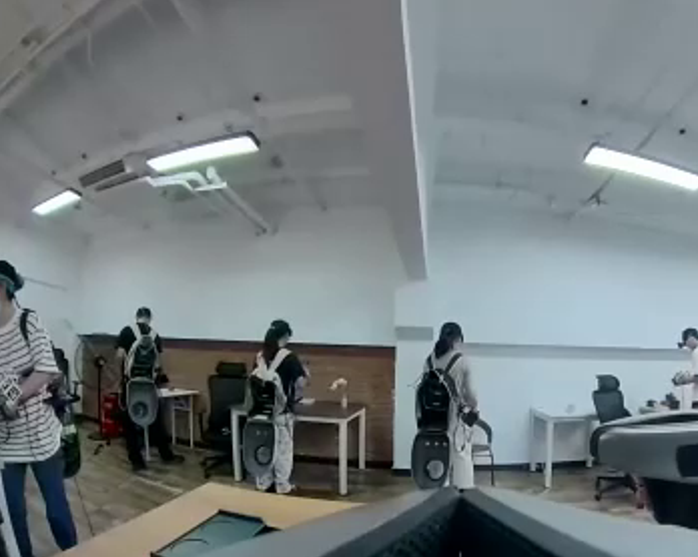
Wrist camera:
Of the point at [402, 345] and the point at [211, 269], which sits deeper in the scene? the point at [211, 269]
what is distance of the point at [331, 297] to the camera 3.63 meters
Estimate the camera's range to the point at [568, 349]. 2.68 meters
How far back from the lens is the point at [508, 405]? 2.73 meters
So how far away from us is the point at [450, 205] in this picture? 3.47 meters
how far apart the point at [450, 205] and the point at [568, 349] 2.20 meters
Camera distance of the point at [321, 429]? 3.19 meters
